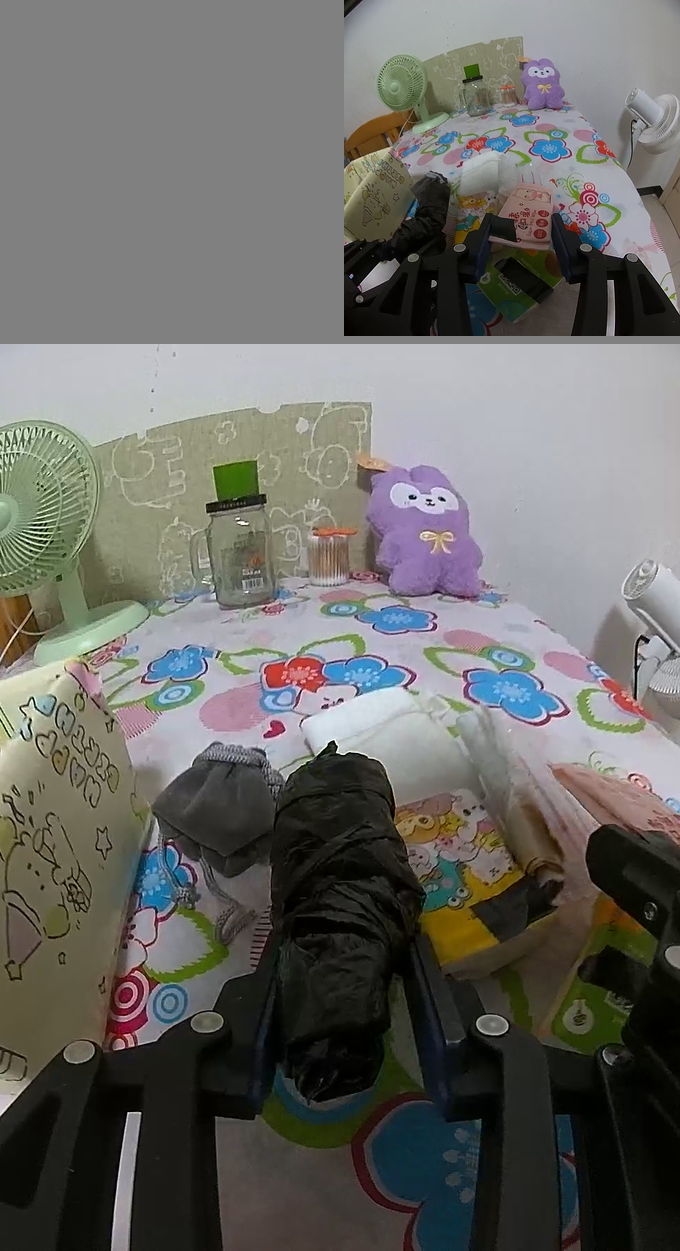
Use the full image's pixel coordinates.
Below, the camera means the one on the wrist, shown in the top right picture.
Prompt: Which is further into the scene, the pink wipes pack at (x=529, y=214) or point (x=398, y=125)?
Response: It would be point (x=398, y=125).

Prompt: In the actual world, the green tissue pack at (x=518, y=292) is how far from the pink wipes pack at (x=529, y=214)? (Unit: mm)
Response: Somewhere around 66 millimeters.

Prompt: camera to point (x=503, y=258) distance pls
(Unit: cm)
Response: Roughly 12.5 centimeters.

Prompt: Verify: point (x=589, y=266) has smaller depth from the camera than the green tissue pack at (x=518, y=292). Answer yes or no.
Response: yes

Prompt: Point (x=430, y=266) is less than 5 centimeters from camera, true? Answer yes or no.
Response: no

